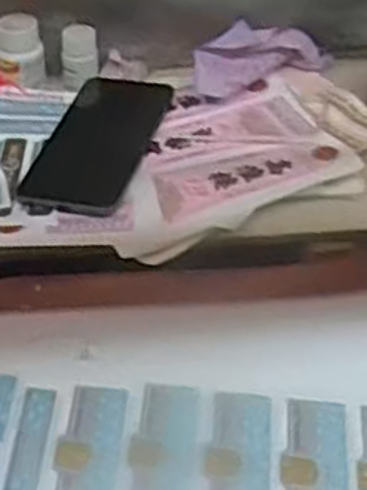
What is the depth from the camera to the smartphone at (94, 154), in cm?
69.1
